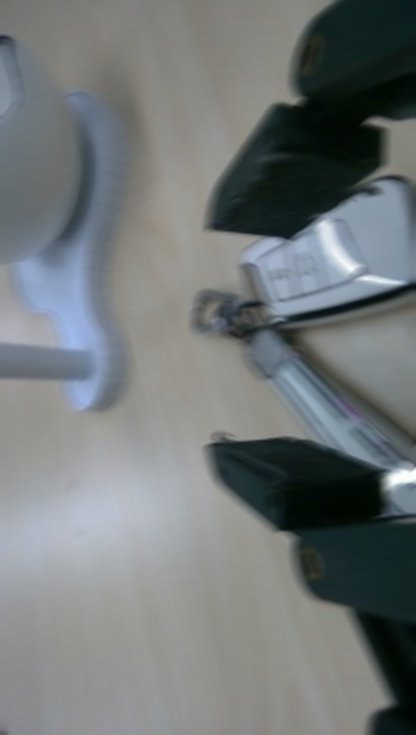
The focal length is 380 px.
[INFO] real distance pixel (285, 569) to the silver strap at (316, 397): 7.1 cm
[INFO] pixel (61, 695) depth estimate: 25.9 cm
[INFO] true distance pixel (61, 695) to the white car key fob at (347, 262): 33.0 cm
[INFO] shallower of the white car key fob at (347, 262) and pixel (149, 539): the white car key fob at (347, 262)
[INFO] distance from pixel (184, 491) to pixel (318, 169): 15.9 cm
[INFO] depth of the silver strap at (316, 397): 12.9 cm
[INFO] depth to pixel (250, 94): 17.8 cm
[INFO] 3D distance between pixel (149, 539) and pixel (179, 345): 10.7 cm
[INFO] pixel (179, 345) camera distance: 20.0 cm
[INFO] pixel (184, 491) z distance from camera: 19.0 cm
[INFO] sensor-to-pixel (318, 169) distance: 7.2 cm
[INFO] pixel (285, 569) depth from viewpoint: 14.6 cm
